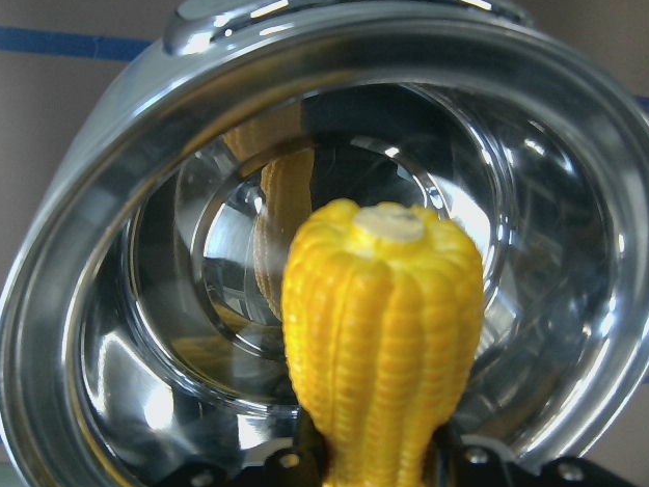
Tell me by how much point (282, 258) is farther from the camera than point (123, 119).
10.7 centimetres
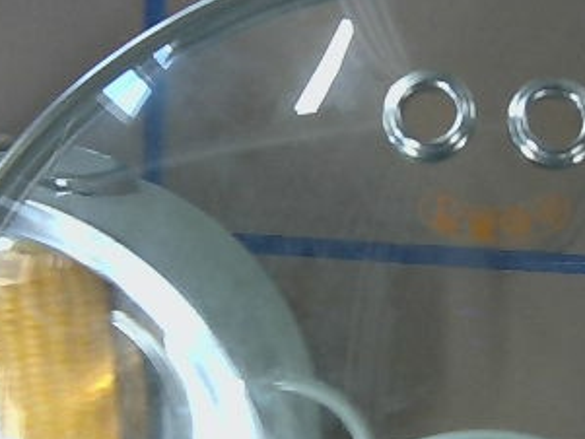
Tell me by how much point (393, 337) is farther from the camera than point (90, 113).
17.6 centimetres
